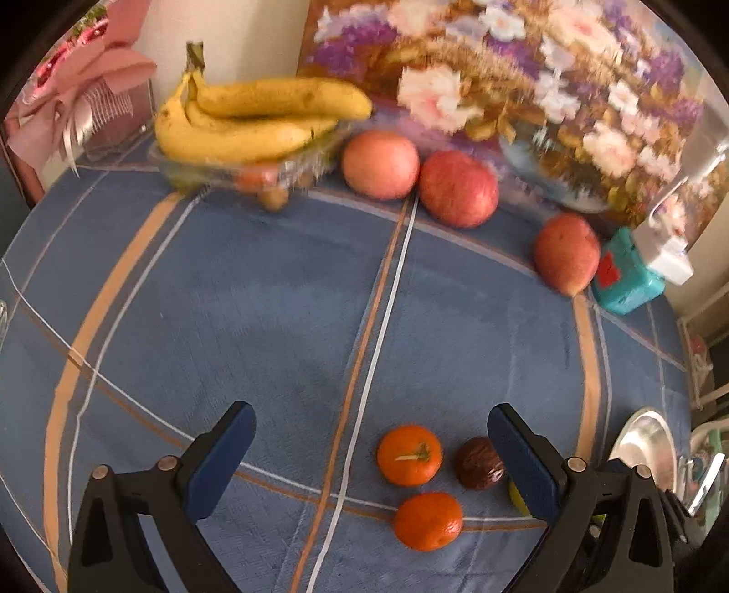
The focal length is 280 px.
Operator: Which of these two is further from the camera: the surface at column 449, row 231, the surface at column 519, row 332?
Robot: The surface at column 449, row 231
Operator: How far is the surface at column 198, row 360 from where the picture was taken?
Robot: Approx. 15.6 centimetres
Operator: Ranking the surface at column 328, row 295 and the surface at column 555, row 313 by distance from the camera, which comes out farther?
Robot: The surface at column 555, row 313
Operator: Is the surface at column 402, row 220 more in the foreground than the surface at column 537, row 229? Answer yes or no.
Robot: Yes
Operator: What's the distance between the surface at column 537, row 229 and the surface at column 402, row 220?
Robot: Approx. 18.4 centimetres
